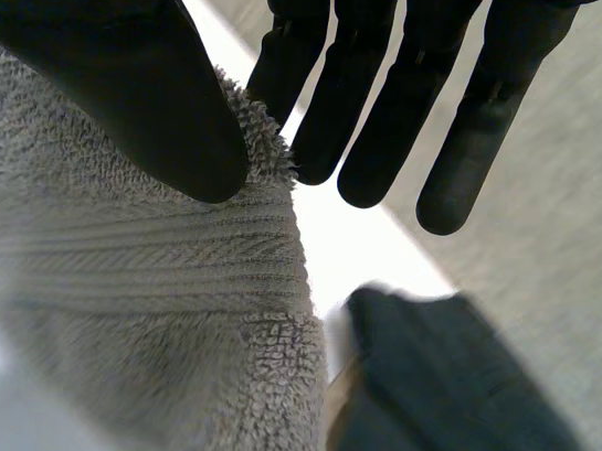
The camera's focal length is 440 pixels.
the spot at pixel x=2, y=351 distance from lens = 22.2 cm.
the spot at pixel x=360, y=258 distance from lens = 52.6 cm.
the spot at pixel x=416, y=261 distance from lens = 63.7 cm.
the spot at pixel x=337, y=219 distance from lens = 54.7 cm.
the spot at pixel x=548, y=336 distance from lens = 64.5 cm.
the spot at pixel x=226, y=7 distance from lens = 70.0 cm.
